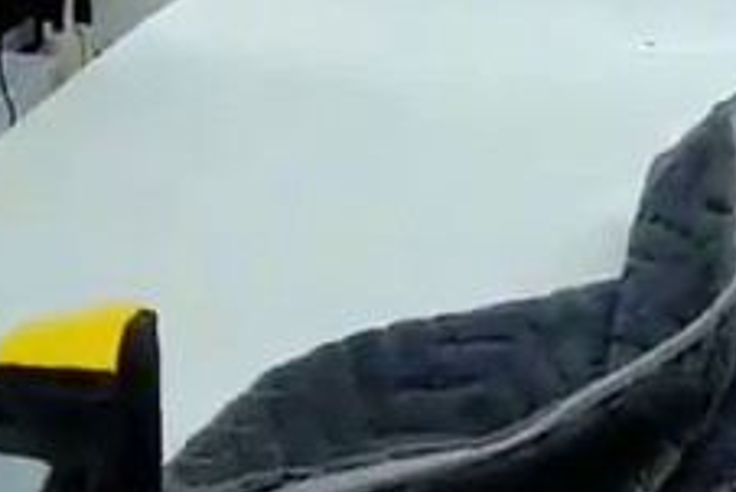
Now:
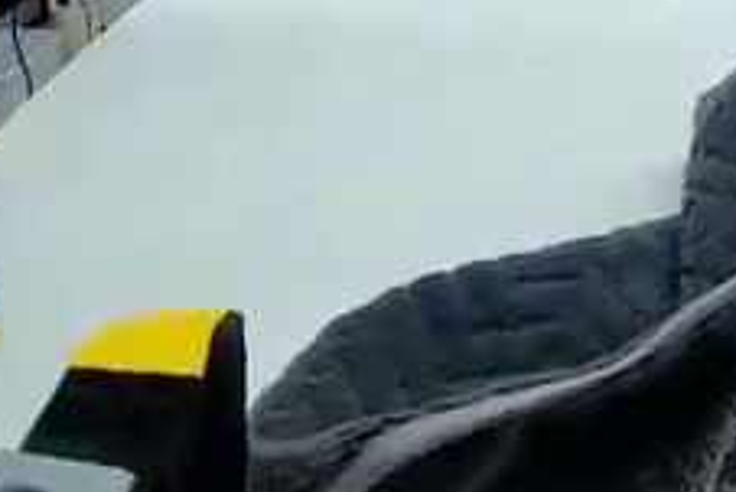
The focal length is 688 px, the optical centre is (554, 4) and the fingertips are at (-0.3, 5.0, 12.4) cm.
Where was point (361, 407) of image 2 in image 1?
[282, 458]
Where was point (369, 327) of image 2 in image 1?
[300, 380]
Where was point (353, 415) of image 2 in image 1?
[267, 466]
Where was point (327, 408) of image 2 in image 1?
[249, 458]
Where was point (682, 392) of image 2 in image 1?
[584, 467]
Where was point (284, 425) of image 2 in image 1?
[205, 470]
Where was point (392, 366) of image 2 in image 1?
[318, 420]
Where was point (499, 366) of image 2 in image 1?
[421, 425]
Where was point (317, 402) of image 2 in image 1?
[241, 451]
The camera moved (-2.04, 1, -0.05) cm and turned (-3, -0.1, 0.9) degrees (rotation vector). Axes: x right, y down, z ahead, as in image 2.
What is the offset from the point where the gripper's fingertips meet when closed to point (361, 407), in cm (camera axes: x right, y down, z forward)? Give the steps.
Same point in image 1: (282, 458)
Lens distortion: too large to triangulate
Estimated depth ≈ 14.5 cm
Right of the camera ≈ -4.8 cm
Down from the camera ≈ 10.0 cm
From the fingertips = (right, down, depth) − fingertips = (-4.8, 10.0, 14.5) − (-0.3, 5.0, 12.4) = (-4.5, 5.0, 2.1) cm
If I closed now, would that point be between the fingertips? no
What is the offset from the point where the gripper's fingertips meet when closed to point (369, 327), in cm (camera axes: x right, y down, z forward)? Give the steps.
Same point in image 1: (300, 380)
Lens distortion: too large to triangulate
Estimated depth ≈ 17.3 cm
Right of the camera ≈ -5.2 cm
Down from the camera ≈ 9.1 cm
From the fingertips = (right, down, depth) − fingertips = (-5.2, 9.1, 17.3) − (-0.3, 5.0, 12.4) = (-4.9, 4.1, 4.9) cm
If I closed now, would that point be between the fingertips? no
